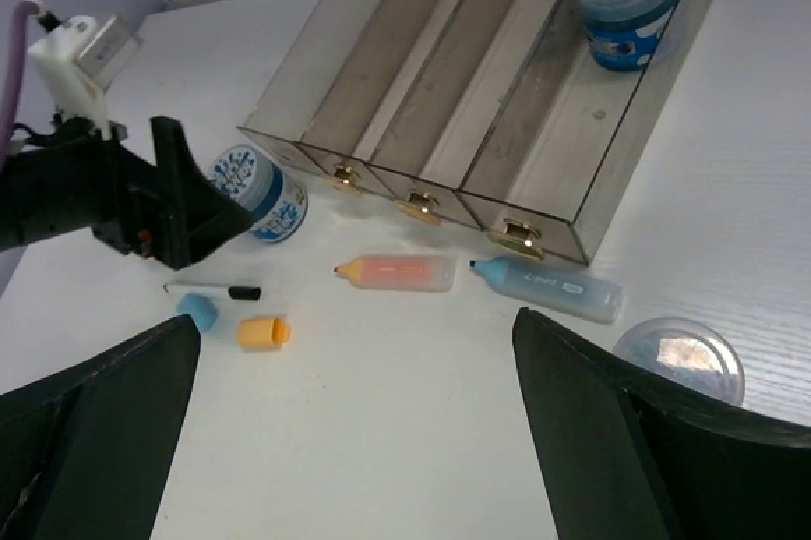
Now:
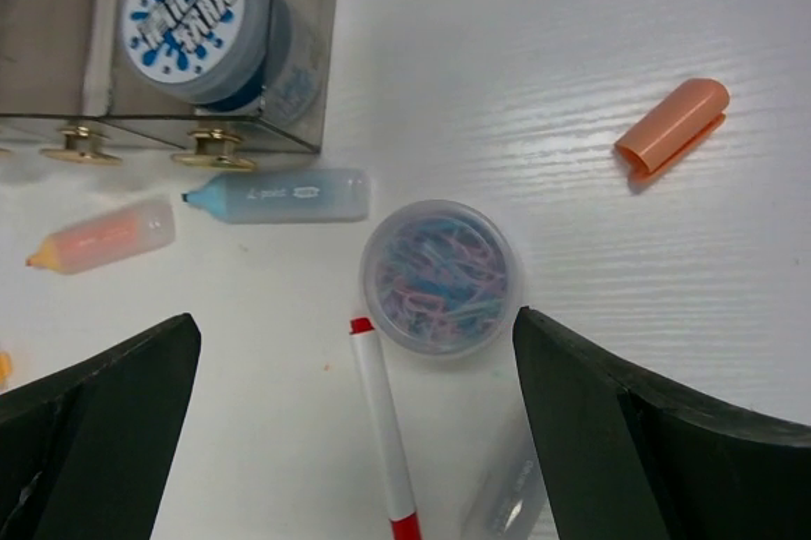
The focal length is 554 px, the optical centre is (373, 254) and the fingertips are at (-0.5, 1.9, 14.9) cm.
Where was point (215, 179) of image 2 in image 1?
[501, 258]
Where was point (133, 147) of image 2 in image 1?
[446, 218]
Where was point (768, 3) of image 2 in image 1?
out of view
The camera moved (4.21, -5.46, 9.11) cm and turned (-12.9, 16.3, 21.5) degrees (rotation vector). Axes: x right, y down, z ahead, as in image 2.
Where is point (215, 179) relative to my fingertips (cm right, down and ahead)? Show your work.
Match in image 1: (501, 258)
Lens distortion: small
With the camera's turn undone = (501, 258) rotated by (12.9, -16.3, -21.5) degrees = (314, 116)
Disparity in x = 314 - 215 = 99 px
Pixels from centre = 314 - 373 = -59 px
Depth = (focal length * move right - pixels from centre * move ahead) / disparity = (554 * 4.21 - (-59) * 9.11) / 99 = (2332.34 - (-537.49)) / 99 = 2869.83 / 99 = 29.0 cm
Right of the camera = (x - centre x) * depth / focal length = (215 - 373) * 29.0 / 554 = -8.3 cm
Down from the camera = (y - centre y) * depth / focal length = (179 - 254) * 29.0 / 554 = -3.9 cm
From the fingertips = (right, down, depth) - fingertips = (-8.3, -3.9, 29.0) - (-0.5, 1.9, 14.9) = (-7.8, -5.8, 14.1) cm
Would closing now pinch that exact spot? no
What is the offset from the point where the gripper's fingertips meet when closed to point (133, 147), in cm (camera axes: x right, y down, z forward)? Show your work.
Match in image 1: (446, 218)
Lens distortion: small
With the camera's turn undone = (446, 218) rotated by (12.9, -16.3, -21.5) degrees = (246, 94)
Disparity in x = 246 - 133 = 113 px
Pixels from centre = 246 - 373 = -127 px
Depth = (focal length * move right - pixels from centre * move ahead) / disparity = (554 * 4.21 - (-127) * 9.11) / 113 = (2332.34 - (-1156.97)) / 113 = 3489.31 / 113 = 30.9 cm
Right of the camera = (x - centre x) * depth / focal length = (133 - 373) * 30.9 / 554 = -13.4 cm
Down from the camera = (y - centre y) * depth / focal length = (147 - 254) * 30.9 / 554 = -6.0 cm
From the fingertips = (right, down, depth) - fingertips = (-13.4, -6.0, 30.9) - (-0.5, 1.9, 14.9) = (-12.9, -7.9, 16.0) cm
Would closing now pinch that exact spot? no
